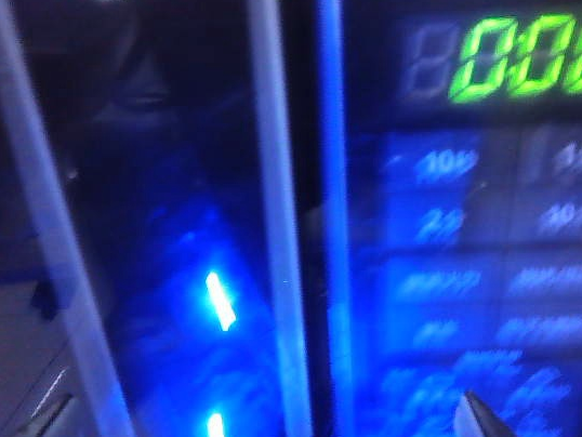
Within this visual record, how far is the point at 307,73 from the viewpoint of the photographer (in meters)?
0.11

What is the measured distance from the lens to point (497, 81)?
99 millimetres

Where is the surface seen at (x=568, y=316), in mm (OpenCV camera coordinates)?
(71, 25, 123)

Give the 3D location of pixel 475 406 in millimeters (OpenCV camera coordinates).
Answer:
(34, 34, 90)

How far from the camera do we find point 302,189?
0.397ft

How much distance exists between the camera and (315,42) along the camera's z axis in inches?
4.02

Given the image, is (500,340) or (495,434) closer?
(495,434)

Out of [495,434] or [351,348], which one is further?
[351,348]

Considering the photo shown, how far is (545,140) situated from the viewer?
0.341 feet

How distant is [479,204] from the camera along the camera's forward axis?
0.365 feet

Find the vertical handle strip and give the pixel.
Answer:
(278, 222)

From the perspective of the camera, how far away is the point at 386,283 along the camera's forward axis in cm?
12.2

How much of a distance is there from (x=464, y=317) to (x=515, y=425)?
4.3 centimetres

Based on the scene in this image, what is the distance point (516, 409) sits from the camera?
0.453ft

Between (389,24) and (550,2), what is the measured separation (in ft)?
0.10
